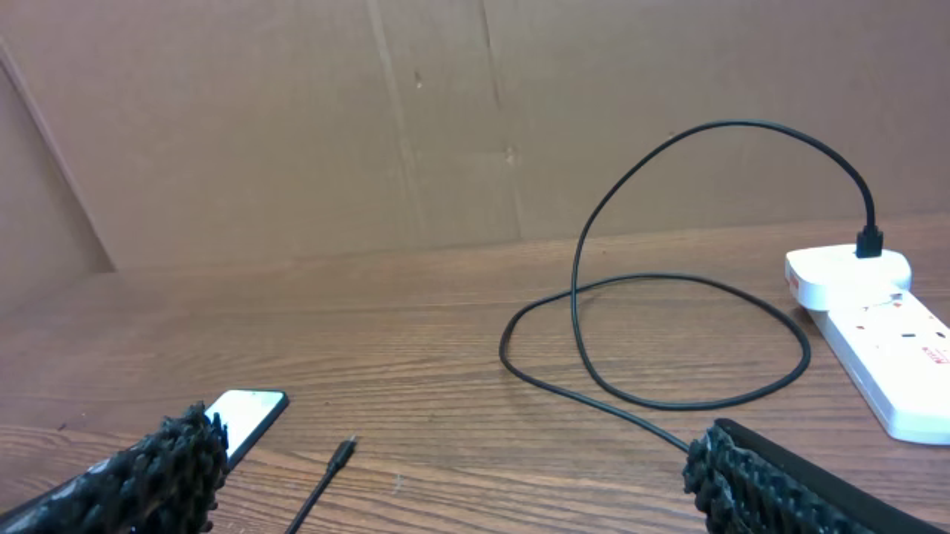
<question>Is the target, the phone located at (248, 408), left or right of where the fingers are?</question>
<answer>left</answer>
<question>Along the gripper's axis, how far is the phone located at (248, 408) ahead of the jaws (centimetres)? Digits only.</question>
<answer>26.2</answer>
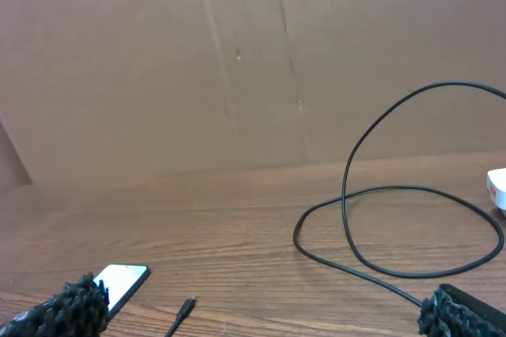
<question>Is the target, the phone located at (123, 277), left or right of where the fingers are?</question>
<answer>left</answer>
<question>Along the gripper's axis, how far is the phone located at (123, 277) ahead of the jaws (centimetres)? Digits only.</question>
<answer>26.2</answer>
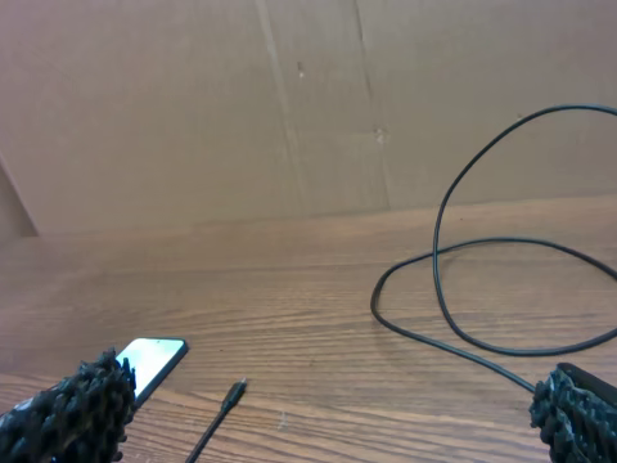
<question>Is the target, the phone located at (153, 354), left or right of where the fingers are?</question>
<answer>left</answer>
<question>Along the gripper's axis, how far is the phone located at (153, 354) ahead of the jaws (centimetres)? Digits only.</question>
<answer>26.3</answer>
